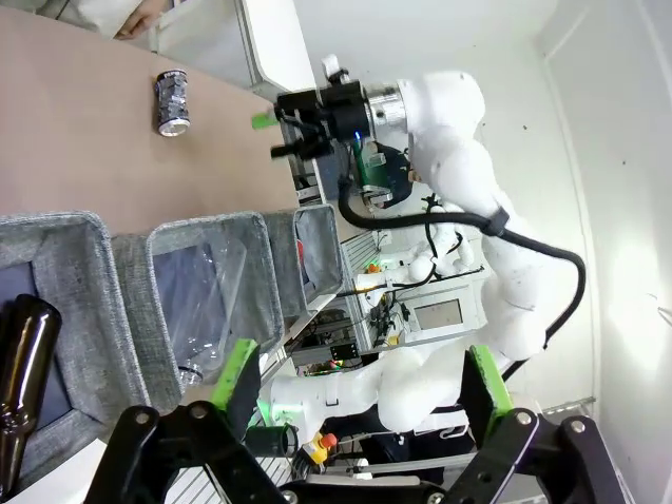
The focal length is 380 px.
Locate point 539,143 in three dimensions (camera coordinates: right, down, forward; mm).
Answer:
(1943, -1037, 3205)

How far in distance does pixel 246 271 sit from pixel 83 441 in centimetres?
47.5

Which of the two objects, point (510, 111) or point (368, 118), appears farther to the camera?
point (510, 111)

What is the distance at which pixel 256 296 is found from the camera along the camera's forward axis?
2.475ft

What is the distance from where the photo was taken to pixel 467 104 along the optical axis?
0.508m

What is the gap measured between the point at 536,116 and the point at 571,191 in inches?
31.18

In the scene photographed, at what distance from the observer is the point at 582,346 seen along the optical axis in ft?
10.874

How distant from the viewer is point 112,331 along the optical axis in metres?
0.344

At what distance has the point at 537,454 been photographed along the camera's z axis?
81 millimetres

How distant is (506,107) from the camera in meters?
3.222

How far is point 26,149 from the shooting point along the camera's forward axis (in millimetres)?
346

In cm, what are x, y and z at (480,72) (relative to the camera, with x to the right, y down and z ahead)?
(139.4, -173.2, 323.1)

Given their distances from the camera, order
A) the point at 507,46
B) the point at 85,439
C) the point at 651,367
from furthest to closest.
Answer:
the point at 507,46
the point at 651,367
the point at 85,439

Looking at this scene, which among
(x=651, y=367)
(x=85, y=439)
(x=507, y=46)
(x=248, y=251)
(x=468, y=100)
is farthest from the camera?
(x=507, y=46)

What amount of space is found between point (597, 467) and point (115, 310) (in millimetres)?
397

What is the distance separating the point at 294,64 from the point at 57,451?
1.510 meters

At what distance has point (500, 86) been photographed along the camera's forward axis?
3211 mm

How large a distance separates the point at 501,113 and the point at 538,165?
1.968 feet

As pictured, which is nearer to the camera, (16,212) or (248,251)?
(16,212)

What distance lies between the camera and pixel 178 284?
597mm

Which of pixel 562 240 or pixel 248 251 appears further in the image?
pixel 562 240

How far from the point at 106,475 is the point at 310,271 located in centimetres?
103.2

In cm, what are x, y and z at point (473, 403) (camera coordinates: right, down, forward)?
(4.7, 5.1, 11.7)
